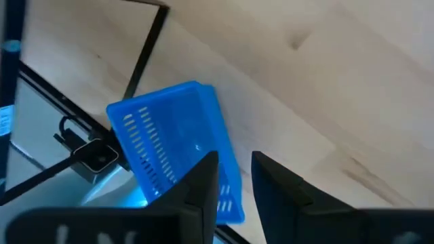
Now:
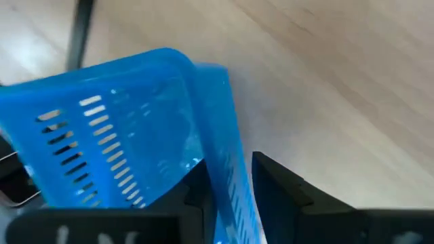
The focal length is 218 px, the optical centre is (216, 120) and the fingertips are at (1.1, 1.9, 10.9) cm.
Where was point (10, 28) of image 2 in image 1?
[93, 68]
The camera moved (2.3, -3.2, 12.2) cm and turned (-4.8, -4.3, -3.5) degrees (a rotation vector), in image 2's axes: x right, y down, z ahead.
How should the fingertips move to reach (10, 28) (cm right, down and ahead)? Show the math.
Same point in image 1: (93, 68)
Lens distortion: small
With the camera's turn undone = (93, 68) rotated by (4.8, 4.3, 3.5) degrees = (115, 44)
Shift in x = 115 - 10 = 105 px
Pixels from centre = 115 - 216 = -101 px
Depth = (focal length * move right - pixels from centre * move ahead) / shift = (218 * 2.3 - (-101) * 12.2) / 105 = (501.4 - (-1232.2)) / 105 = 1733.6 / 105 = 16.5 cm
Right of the camera: about -15.8 cm
Down from the camera: about -7.0 cm
From the fingertips = (right, down, depth) - fingertips = (-15.8, -7.0, 16.5) - (1.1, 1.9, 10.9) = (-16.9, -8.9, 5.6) cm
Would closing now pinch that exact spot? no
